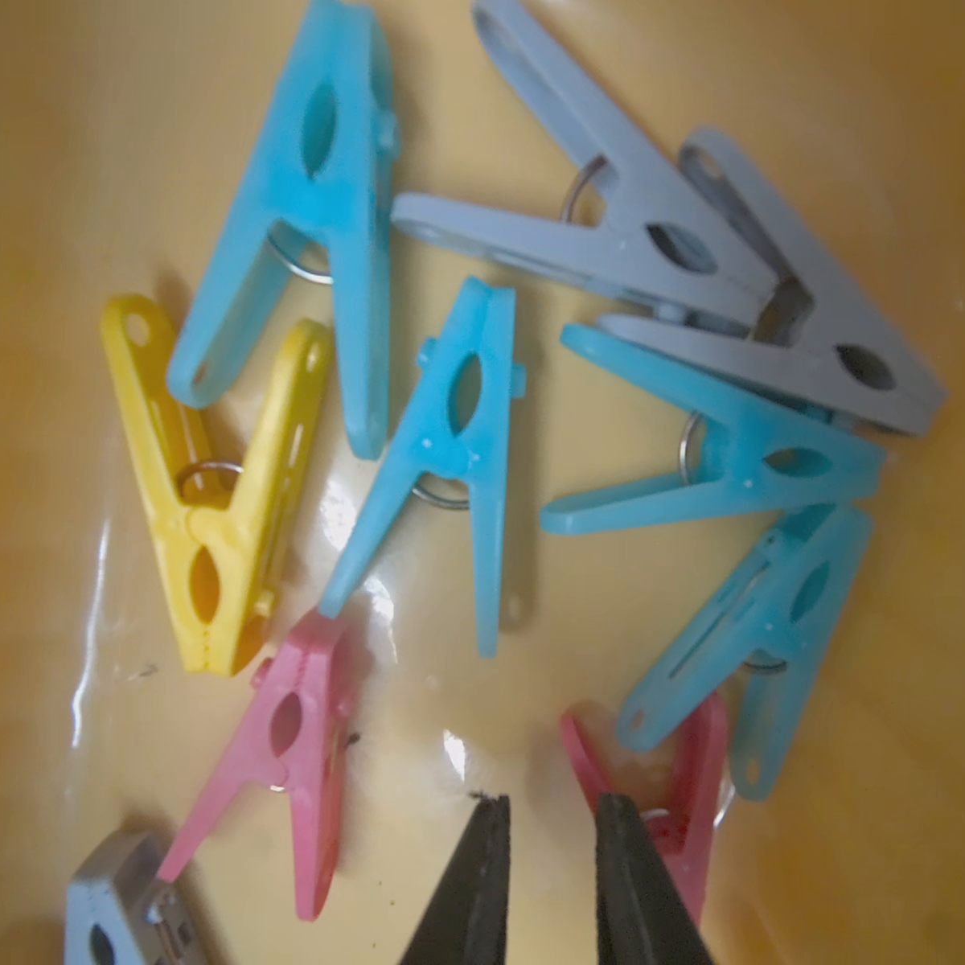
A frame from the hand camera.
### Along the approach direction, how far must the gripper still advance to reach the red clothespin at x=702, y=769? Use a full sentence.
Measured along the approach axis, the fingertips are short of the red clothespin at x=702, y=769 by 0.4 in.

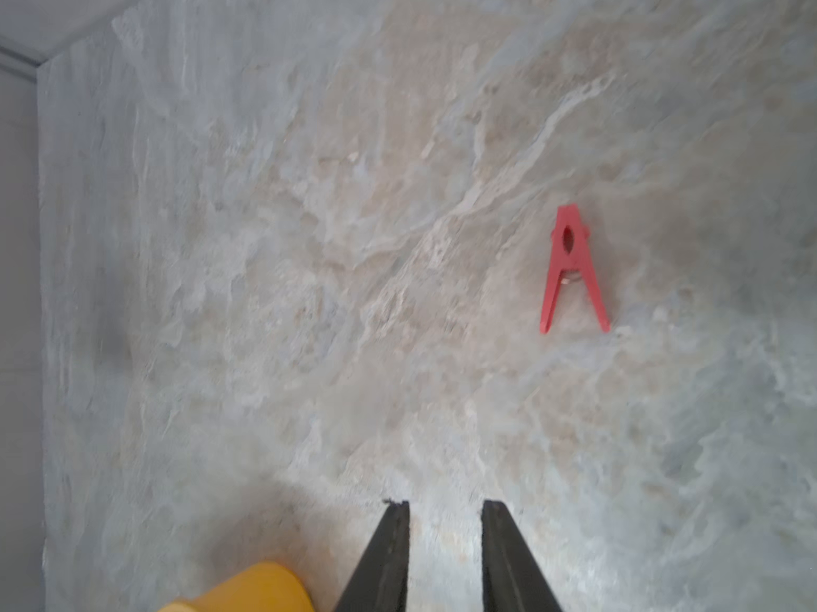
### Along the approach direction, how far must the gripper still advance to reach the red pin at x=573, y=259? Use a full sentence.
Measured along the approach axis, the fingertips are short of the red pin at x=573, y=259 by 3.5 in.

